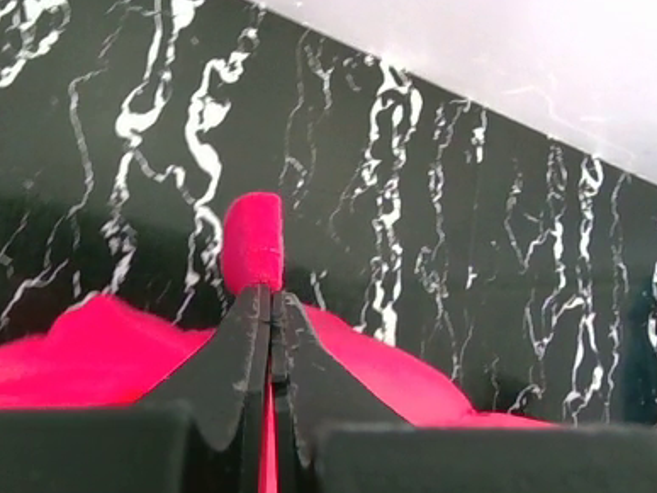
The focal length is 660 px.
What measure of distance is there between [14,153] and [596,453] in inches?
13.27

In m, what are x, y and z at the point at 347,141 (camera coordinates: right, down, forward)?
(0.012, -0.069, 0.435)

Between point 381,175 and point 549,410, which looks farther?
point 549,410

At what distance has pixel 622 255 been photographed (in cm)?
58.9

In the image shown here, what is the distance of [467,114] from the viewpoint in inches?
19.64

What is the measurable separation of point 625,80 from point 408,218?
0.557 feet

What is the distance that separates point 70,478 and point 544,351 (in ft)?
1.73

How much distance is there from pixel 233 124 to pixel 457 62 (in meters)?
0.16

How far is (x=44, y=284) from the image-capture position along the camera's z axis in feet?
1.06

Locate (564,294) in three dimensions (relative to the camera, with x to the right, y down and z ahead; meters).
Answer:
(0.187, 0.038, 0.542)

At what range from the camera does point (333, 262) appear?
0.42 metres

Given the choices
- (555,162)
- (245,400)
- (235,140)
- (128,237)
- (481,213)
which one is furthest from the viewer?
(555,162)

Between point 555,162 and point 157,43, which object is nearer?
point 157,43

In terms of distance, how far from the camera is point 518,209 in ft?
1.71

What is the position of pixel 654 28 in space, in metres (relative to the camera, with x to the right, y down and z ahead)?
(0.184, -0.124, 0.382)

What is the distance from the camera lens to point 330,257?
420 mm

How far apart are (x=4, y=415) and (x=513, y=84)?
48.0 cm

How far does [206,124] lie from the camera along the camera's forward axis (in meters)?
0.38

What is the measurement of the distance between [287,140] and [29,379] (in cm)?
20.3

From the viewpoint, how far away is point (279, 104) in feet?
1.34

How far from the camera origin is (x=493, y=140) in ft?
1.68

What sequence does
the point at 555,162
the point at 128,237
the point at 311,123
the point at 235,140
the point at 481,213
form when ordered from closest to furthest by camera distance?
the point at 128,237
the point at 235,140
the point at 311,123
the point at 481,213
the point at 555,162

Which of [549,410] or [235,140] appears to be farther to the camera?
[549,410]
